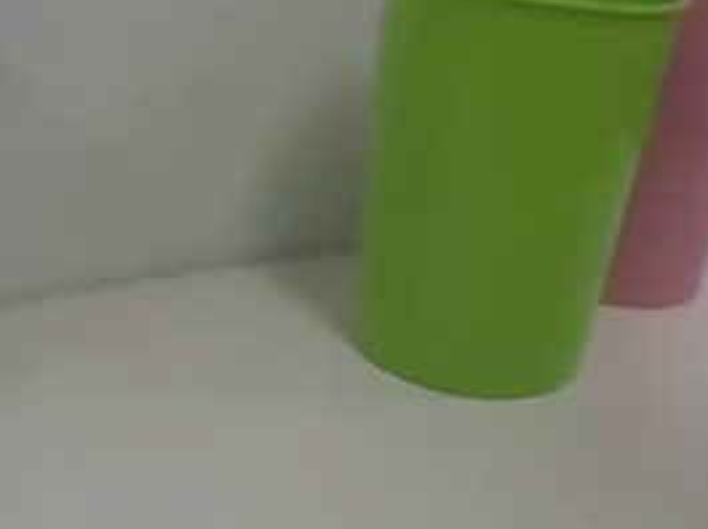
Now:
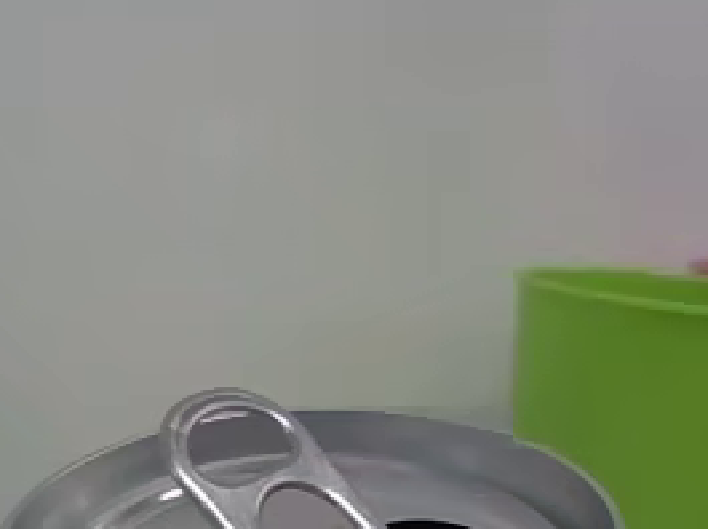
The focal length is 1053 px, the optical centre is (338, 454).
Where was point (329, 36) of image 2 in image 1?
out of view
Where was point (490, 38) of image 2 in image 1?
out of view
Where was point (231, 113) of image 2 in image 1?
out of view
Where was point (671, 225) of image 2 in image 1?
out of view
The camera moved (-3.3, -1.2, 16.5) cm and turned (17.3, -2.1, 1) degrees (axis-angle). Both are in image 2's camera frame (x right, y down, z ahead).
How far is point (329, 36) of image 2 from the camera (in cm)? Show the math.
In image 1: out of view, so can't triangulate
Depth ≈ 49.5 cm
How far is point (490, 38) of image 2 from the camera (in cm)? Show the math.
In image 1: out of view, so can't triangulate
Depth ≈ 54.1 cm
